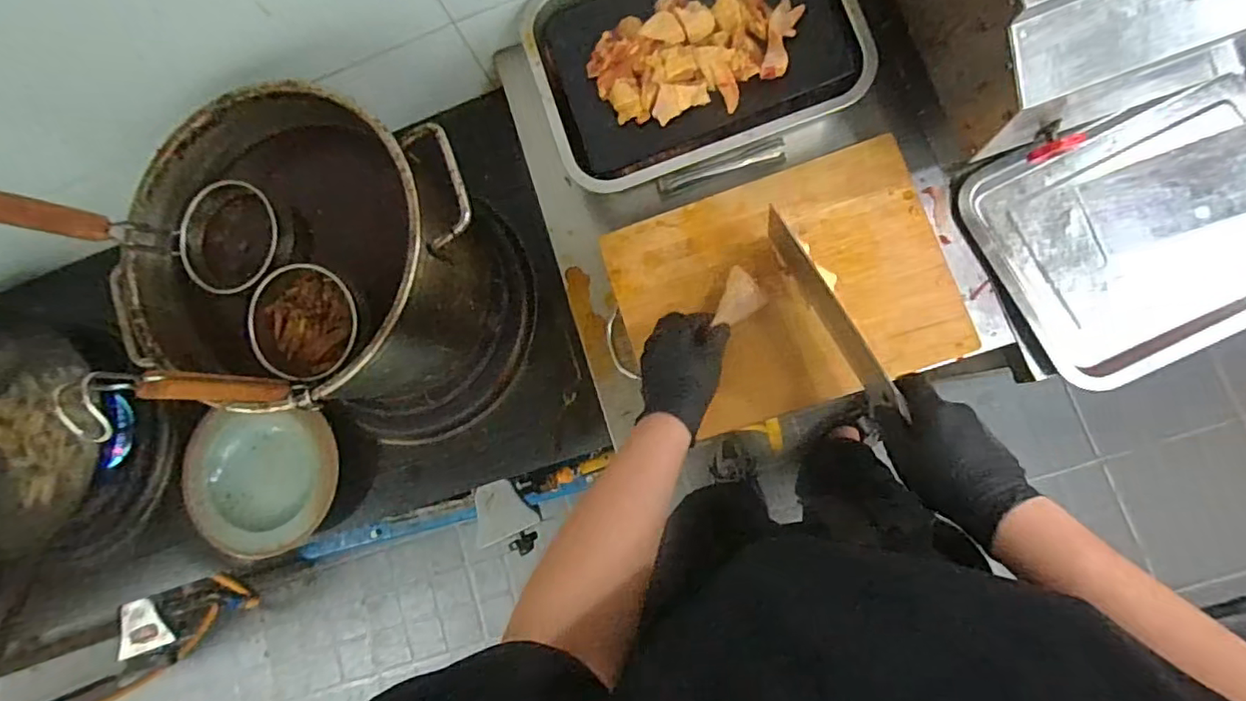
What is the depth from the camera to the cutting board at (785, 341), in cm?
63.5
